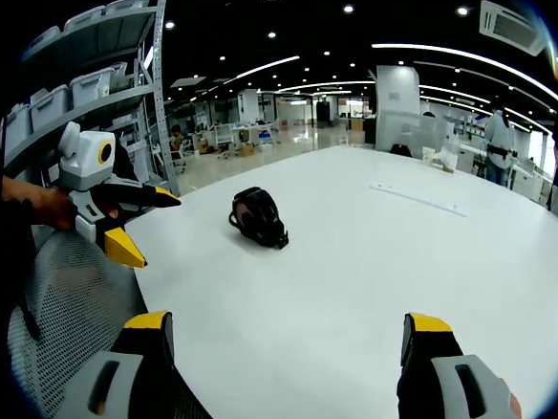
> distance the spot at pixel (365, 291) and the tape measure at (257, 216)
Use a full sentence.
The actual distance between the spot at pixel (365, 291) and the tape measure at (257, 216) is close to 0.191 m.
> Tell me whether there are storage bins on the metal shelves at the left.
Yes, there are.
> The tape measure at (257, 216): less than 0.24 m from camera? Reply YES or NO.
NO
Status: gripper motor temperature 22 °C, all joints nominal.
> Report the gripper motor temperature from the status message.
The gripper motor temperature is 22 °C.
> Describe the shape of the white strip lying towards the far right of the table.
It is long, thin and straight.
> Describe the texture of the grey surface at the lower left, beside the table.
A fine mesh of small holes
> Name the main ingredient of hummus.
Chickpeas
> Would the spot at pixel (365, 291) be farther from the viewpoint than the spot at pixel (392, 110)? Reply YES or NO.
NO
